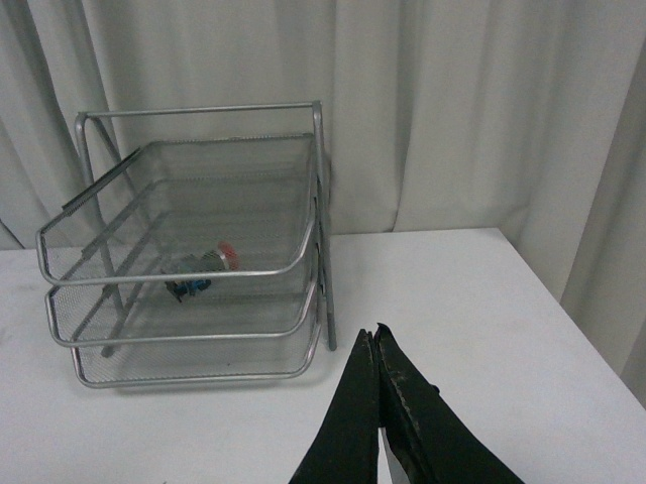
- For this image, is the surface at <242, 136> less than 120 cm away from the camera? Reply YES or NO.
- YES
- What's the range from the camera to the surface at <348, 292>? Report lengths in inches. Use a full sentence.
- The surface at <348, 292> sits 22.3 in from the camera.
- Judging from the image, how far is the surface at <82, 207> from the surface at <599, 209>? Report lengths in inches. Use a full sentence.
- The real-world distance between the surface at <82, 207> and the surface at <599, 209> is approximately 28.6 in.
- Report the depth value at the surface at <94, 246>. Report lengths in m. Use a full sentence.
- The camera is separated from the surface at <94, 246> by 0.405 m.
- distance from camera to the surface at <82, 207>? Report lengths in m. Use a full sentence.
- The surface at <82, 207> is at a depth of 0.433 m.
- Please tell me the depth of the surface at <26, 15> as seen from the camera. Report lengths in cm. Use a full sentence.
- The surface at <26, 15> lies at roughly 49.8 cm from the camera.
